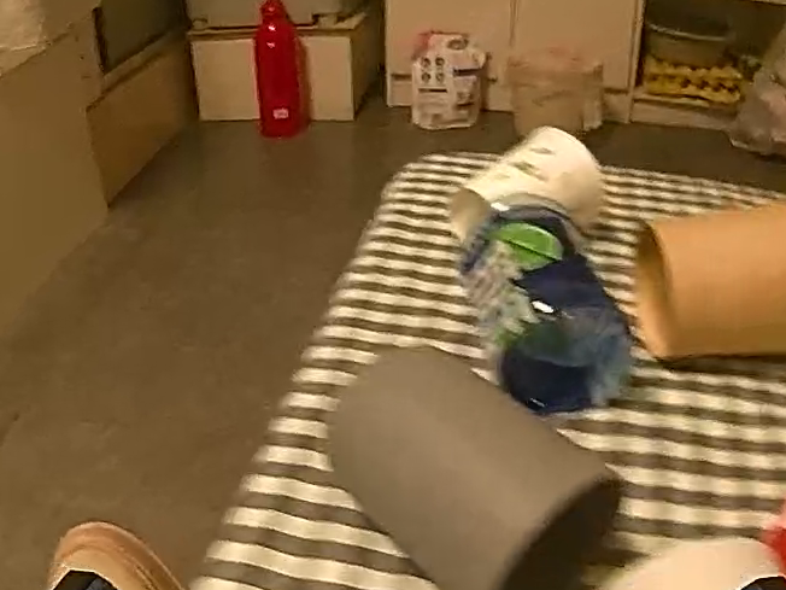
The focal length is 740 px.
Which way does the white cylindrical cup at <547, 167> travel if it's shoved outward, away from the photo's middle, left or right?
right

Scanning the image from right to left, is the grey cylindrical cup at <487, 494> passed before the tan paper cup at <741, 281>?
no

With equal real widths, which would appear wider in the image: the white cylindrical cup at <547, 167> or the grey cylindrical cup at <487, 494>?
the grey cylindrical cup

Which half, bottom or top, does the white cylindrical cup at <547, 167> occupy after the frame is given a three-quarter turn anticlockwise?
bottom

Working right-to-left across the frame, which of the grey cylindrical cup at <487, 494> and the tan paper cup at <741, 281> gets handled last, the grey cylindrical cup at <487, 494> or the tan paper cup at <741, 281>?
the grey cylindrical cup

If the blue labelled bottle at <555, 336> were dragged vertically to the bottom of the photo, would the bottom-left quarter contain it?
no

